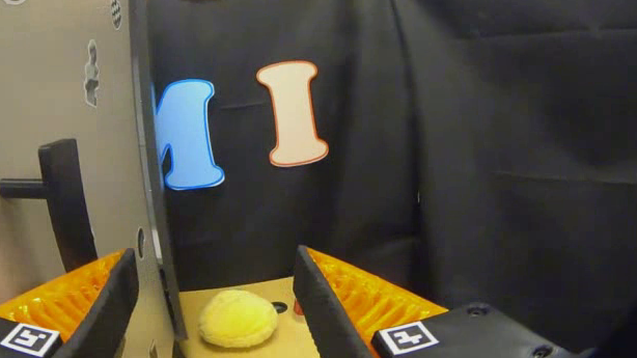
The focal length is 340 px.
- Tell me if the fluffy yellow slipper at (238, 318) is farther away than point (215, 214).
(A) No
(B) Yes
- A
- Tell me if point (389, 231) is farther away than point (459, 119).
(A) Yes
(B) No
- A
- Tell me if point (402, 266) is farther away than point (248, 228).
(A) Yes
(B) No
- A
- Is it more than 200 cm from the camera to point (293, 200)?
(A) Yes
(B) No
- B
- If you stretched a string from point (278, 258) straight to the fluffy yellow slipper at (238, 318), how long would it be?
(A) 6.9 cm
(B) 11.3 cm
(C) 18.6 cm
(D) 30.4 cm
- D
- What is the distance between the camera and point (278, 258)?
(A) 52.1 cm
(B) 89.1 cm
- B
